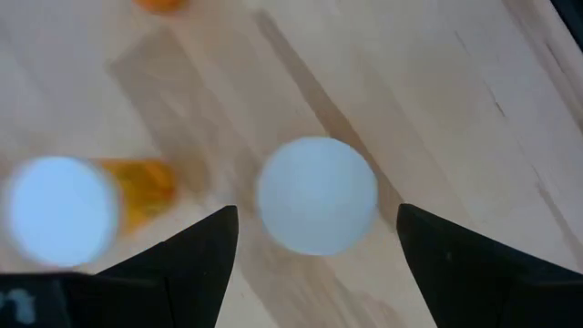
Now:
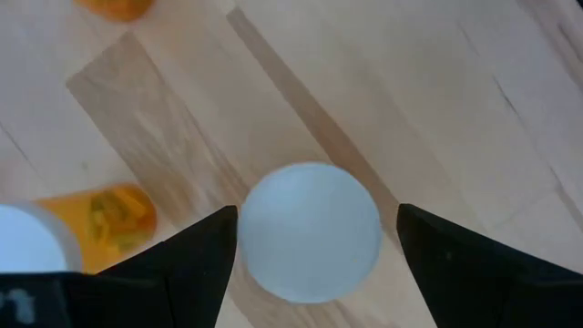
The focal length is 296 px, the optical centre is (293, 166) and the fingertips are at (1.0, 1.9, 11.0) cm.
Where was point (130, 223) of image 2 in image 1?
[156, 192]
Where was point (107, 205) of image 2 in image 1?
[135, 176]
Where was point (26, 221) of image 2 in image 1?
[80, 176]
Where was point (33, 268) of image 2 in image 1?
[77, 228]
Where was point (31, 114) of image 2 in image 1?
[72, 91]
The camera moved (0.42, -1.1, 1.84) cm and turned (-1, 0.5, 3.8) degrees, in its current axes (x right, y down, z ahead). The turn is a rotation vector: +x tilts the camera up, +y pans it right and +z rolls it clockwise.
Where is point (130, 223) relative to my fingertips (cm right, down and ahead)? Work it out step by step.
In image 1: (156, 192)
Lens distortion: small
Corrected for the turn = (156, 192) rotated by (1, -0.5, -3.8) degrees = (155, 196)
Parallax in y = 196 − 223 = -27 px
Pixels from centre = 196 − 166 = 30 px
Depth = (focal length × move down − pixels from centre × move ahead) ÷ parallax = (296 × (-1.1) − 30 × 1.84) ÷ (-27) = (-325.6 − 55.2) ÷ (-27) = -380.8 ÷ (-27) = 14.1 cm
Right of the camera = (x − centre x) × depth ÷ focal length = (130 − 293) × 14.1 ÷ 296 = -7.8 cm
Down from the camera = (y − centre y) × depth ÷ focal length = (223 − 166) × 14.1 ÷ 296 = 2.7 cm
From the fingertips = (right, down, depth) − fingertips = (-7.8, 2.7, 14.1) − (1.0, 1.9, 11.0) = (-8.8, 0.8, 3.1) cm
If I closed now, would that point be between the fingertips? no
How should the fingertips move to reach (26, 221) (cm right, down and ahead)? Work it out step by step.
In image 1: (80, 176)
Lens distortion: small
Corrected for the turn = (80, 176) rotated by (1, -0.5, -3.8) degrees = (77, 185)
Parallax in x = 77 − 26 = 51 px
Pixels from centre = 77 − 293 = -216 px
Depth = (focal length × move right − pixels from centre × move ahead) ÷ parallax = (296 × 0.42 − (-216) × 1.84) ÷ 51 = (124.32 − (-397.44)) ÷ 51 = 521.76 ÷ 51 = 10.2 cm
Right of the camera = (x − centre x) × depth ÷ focal length = (26 − 293) × 10.2 ÷ 296 = -9.2 cm
Down from the camera = (y − centre y) × depth ÷ focal length = (221 − 166) × 10.2 ÷ 296 = 1.9 cm
From the fingertips = (right, down, depth) − fingertips = (-9.2, 1.9, 10.2) − (1.0, 1.9, 11.0) = (-10.2, 0.0, -0.8) cm
If I closed now, would that point be between the fingertips? no
